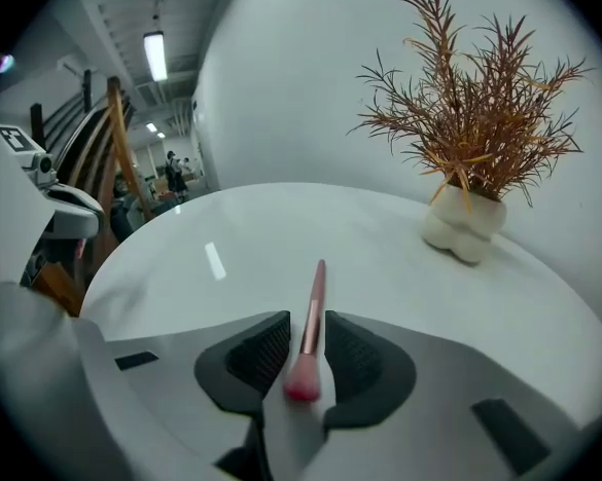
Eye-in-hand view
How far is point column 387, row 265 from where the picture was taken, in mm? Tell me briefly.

The camera sees point column 387, row 265 at a depth of 157 millimeters.

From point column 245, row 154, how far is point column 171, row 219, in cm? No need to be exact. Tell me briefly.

As the crow flies, point column 245, row 154 to point column 171, row 219 is 88 centimeters.

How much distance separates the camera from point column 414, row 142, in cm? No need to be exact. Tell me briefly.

Point column 414, row 142 sits 24 centimeters from the camera.

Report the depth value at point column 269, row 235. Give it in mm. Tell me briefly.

Along the camera's viewing axis, point column 269, row 235 is 222 millimeters out.

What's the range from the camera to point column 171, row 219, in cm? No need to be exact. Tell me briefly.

The estimated depth of point column 171, row 219 from the camera is 32 centimeters.

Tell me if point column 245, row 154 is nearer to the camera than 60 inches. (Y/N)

Y

